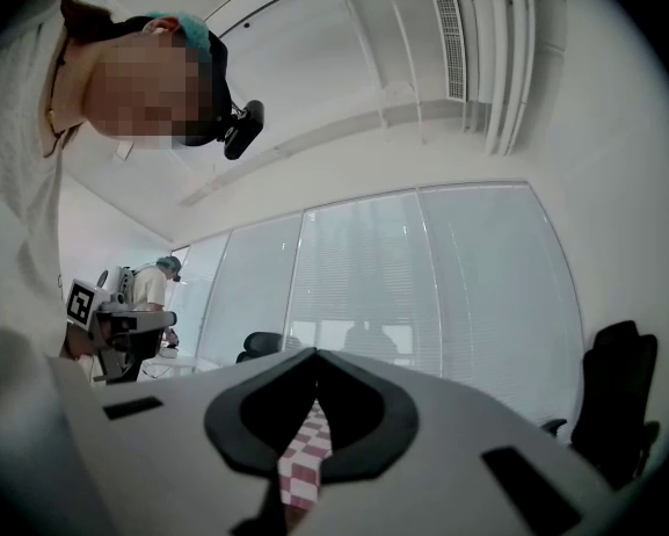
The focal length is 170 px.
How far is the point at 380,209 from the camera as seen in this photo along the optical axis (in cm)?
143.5

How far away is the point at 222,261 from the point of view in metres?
1.877

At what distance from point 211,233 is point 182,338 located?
1514mm

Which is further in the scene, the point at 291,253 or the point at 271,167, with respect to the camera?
the point at 271,167

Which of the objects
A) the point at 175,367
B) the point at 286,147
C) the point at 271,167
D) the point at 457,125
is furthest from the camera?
the point at 271,167

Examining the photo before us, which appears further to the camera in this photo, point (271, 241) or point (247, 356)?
point (271, 241)

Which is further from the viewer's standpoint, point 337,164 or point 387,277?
point 337,164

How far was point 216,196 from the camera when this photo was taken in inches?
106.18

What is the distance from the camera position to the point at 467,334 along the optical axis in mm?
894

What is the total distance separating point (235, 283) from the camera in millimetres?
1646

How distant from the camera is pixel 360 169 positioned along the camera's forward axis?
1700 mm

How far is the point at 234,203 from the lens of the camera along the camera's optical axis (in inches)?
90.98

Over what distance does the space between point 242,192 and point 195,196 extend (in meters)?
1.462

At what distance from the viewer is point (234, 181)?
8.588ft

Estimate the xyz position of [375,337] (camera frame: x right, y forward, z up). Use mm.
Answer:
(265, 1079, -445)

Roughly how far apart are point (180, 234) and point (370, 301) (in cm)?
379.1

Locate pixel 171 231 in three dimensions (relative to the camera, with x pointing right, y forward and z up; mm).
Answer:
(-3369, 2716, 756)

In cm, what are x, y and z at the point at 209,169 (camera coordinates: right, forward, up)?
(-204.2, 224.0, 162.7)

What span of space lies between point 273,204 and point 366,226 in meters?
1.207

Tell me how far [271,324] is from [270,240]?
85.2 centimetres

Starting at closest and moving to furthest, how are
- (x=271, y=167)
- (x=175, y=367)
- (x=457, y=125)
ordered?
(x=175, y=367) < (x=457, y=125) < (x=271, y=167)

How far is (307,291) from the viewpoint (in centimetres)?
135.8

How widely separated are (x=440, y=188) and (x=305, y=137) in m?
1.775
